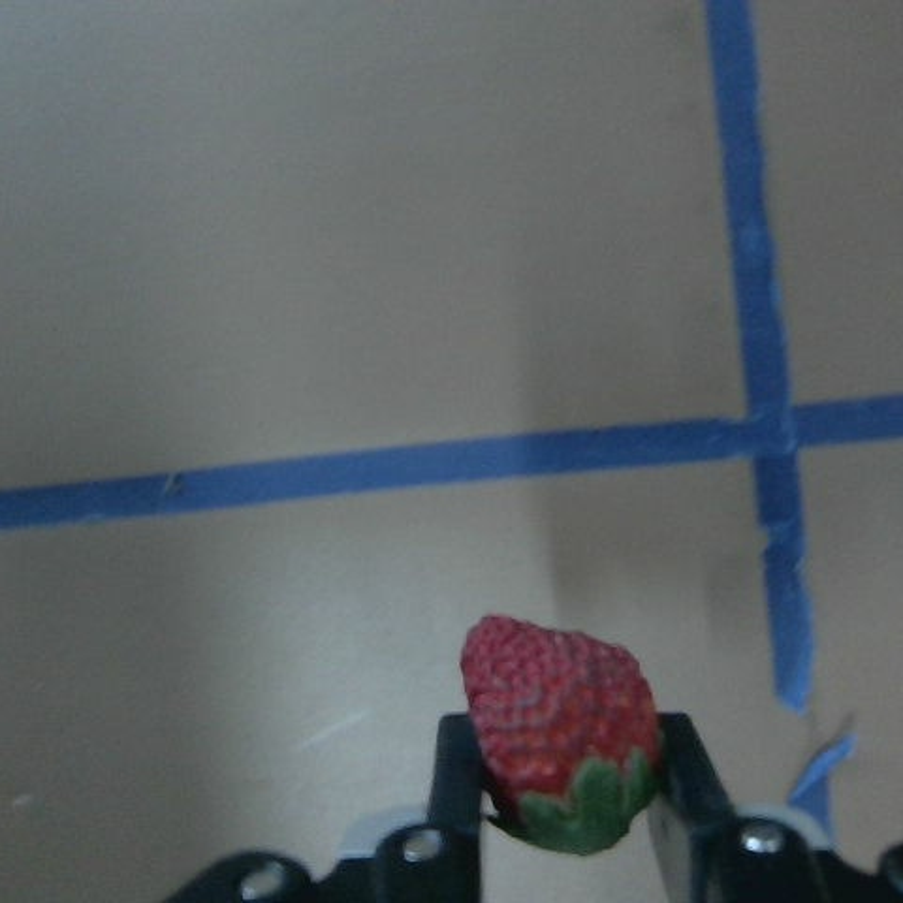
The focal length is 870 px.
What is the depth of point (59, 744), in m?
0.213
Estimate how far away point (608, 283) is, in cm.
19.2
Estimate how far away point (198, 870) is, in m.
0.211
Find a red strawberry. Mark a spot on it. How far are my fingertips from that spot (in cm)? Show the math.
Where the fingertips would meet: pixel (565, 768), depth ≈ 16.0 cm
Red strawberry: pixel (557, 730), depth ≈ 13.6 cm
Forward = object depth - fingertip depth = 13.6 - 16.0 = -2.4 cm
Right of the fingertips ≈ -0.3 cm
Down from the fingertips ≈ -1.5 cm
Straight-line distance = √(forward² + right² + down²) = √((-2.4)² + (-0.3)² + (-1.5)²) = 2.8 cm
